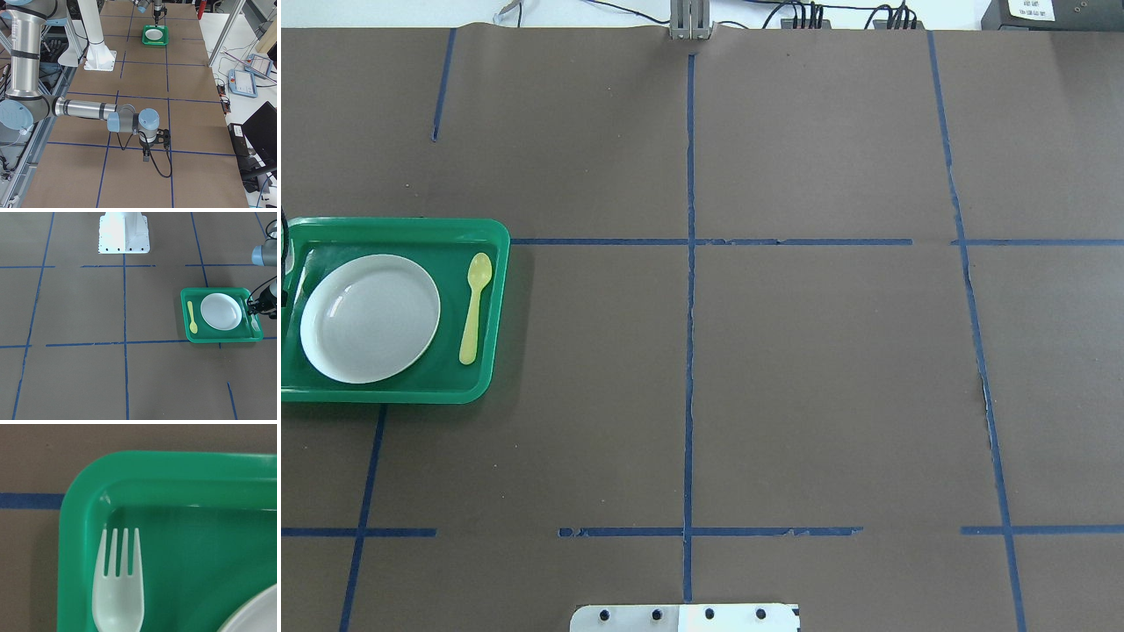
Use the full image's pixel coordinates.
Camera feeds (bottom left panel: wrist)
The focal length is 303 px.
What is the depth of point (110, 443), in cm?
18.8
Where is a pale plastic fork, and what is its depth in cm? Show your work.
Pixel: (119, 599)
Endpoints: (92, 612), (144, 612)
Apparent size = 144 - 92 = 52 px
Real size ≈ 2.5 cm
Distance from the camera = focal length × real size / apparent size = 303 × 2.5 / 52 = 14.6 cm
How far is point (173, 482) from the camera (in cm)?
15.7
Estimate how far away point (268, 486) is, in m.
0.16
